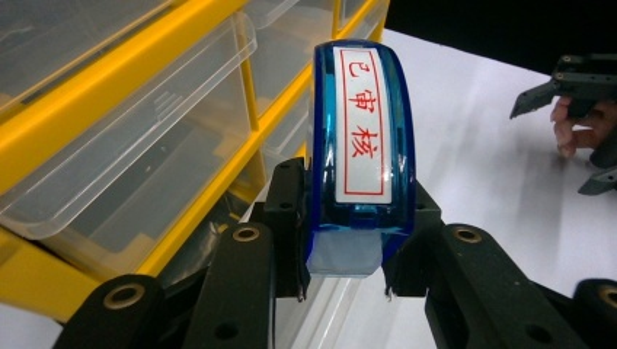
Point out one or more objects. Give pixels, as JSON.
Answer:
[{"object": "blue stamp", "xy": [363, 156]}]

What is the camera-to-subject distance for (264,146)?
22.2 centimetres

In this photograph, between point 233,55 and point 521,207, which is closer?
point 233,55

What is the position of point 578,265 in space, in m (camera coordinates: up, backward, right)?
(-0.084, -0.290, 0.249)

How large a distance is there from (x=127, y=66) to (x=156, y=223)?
0.264 ft

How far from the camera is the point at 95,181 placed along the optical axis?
99 millimetres

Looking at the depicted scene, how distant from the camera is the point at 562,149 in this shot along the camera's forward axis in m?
0.328

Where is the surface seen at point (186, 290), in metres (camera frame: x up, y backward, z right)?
(-0.025, -0.069, -0.027)

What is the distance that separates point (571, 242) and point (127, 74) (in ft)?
1.258

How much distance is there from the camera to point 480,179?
34.1 centimetres

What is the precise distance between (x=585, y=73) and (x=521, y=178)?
0.115m

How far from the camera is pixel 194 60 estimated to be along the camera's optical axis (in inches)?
4.93

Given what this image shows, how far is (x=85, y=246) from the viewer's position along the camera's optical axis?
0.119m

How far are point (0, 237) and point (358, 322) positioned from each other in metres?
0.237

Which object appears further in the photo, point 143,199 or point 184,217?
point 184,217

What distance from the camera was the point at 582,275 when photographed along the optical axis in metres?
0.285

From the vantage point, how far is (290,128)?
244mm
